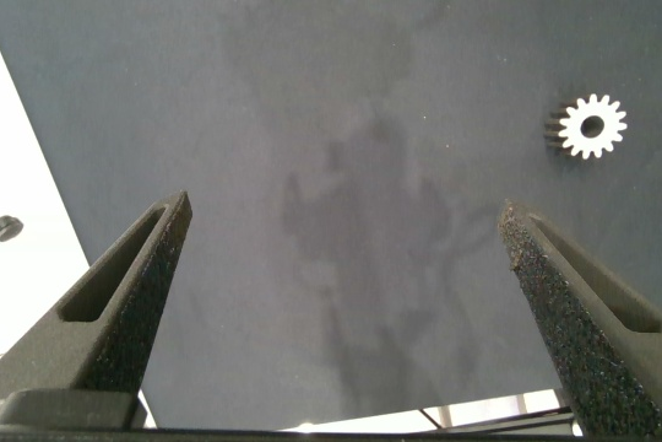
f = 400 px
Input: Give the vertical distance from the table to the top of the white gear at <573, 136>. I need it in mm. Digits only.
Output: 26
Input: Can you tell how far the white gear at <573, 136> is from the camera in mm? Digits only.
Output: 273
